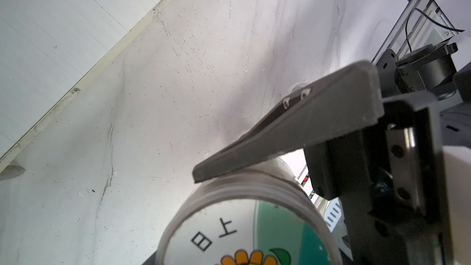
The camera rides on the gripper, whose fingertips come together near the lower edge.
The sunflower-lidded jar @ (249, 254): how do the jaws need to move on all three axes to get there (cm)?

left: 0 cm, up: 2 cm, back: 1 cm

